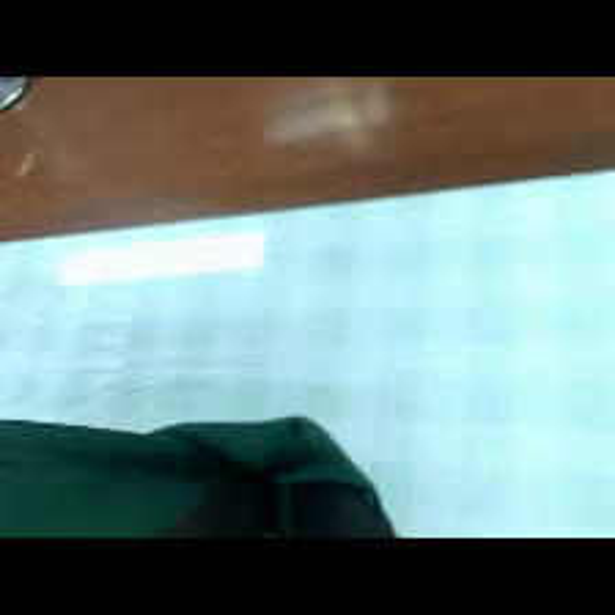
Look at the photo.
Say the depth of the surface at x=415, y=300.
A. 56.6 inches
B. 24.4 inches
C. 37.2 inches
-> B.
What distance separates the surface at x=421, y=207 from the camera?
A. 26.4 inches
B. 49.9 inches
-> A.
Find the depth of the surface at x=421, y=237.
A. 47.1 inches
B. 25.7 inches
-> B.
